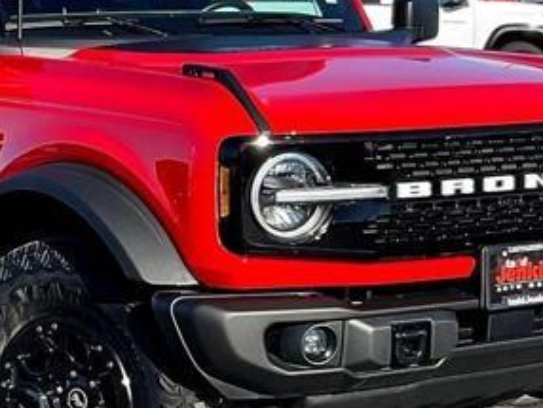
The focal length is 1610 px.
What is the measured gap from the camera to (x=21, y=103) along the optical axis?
463cm

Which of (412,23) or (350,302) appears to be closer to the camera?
(350,302)

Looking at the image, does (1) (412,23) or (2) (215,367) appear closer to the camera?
(2) (215,367)

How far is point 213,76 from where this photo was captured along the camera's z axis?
4229 mm

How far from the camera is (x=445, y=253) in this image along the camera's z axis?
428 cm

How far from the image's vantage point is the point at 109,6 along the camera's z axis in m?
5.33

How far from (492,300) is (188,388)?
828mm

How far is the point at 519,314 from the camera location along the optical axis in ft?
14.2

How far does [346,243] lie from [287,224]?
0.16 meters

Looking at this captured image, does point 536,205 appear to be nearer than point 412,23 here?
Yes

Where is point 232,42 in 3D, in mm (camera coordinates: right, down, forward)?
(-122, -507, 5063)

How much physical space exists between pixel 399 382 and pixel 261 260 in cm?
48

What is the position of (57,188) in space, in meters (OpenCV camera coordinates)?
(-0.58, -0.04, 4.34)

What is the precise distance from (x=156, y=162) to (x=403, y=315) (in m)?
0.75

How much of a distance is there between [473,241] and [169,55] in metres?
1.08

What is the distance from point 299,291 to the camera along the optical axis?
4121 millimetres

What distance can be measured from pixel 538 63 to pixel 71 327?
5.52 ft

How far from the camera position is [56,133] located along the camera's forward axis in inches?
176

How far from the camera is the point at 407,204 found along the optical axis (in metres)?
4.19

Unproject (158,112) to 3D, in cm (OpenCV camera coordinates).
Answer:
(-30, -24, 420)

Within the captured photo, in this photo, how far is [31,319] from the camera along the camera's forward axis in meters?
4.48
